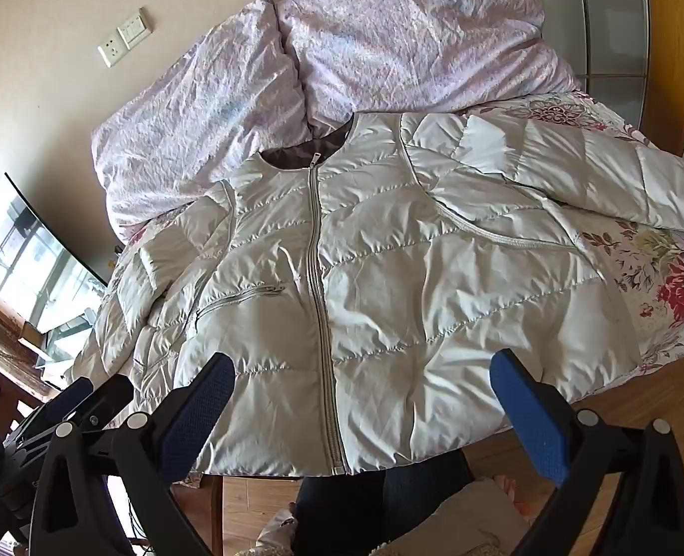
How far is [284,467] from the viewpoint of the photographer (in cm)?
20.7

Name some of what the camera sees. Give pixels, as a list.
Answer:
- wooden glazed door [613, 16]
- floral sheet [683, 286]

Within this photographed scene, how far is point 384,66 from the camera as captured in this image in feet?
1.53

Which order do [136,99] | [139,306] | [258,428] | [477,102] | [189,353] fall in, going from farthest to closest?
[136,99] → [477,102] → [139,306] → [189,353] → [258,428]

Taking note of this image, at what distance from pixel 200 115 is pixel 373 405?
646mm

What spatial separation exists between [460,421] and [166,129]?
0.77 m

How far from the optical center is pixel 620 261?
0.23 metres

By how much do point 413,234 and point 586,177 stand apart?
0.24 metres

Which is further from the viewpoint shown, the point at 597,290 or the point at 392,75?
the point at 392,75

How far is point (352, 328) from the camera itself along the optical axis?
269 mm

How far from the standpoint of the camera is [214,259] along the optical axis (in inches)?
16.58

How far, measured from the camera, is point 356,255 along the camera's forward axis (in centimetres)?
31.0

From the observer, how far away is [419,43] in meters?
0.42

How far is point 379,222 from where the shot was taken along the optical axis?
1.054 feet

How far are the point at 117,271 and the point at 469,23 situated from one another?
958 mm

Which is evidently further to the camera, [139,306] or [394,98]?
[394,98]

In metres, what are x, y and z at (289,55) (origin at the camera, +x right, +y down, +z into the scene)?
(-0.115, -0.446, 0.498)

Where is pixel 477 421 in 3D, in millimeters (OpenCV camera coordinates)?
(90, 99, 178)
